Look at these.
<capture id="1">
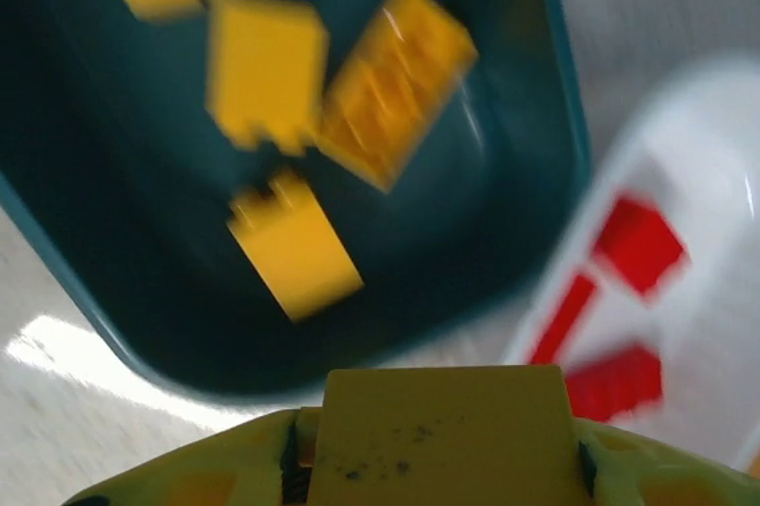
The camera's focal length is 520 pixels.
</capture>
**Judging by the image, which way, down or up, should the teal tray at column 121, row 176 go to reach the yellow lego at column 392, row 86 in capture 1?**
Up.

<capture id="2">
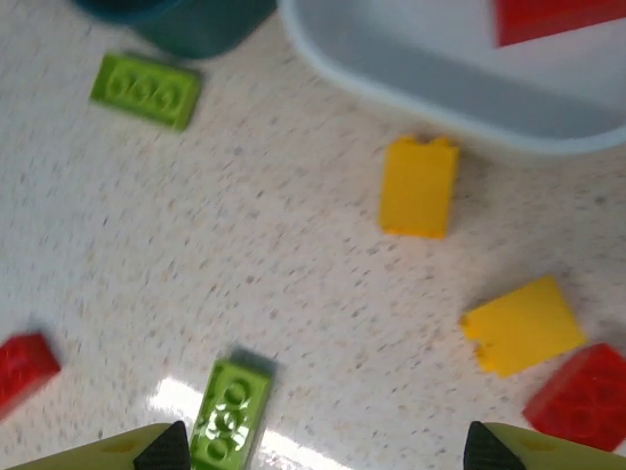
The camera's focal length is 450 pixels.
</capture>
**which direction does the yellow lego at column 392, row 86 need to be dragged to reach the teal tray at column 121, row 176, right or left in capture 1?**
Left.

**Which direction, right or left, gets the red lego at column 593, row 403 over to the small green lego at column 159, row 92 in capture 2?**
Left.

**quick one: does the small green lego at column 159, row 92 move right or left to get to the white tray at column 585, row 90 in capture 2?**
Right.

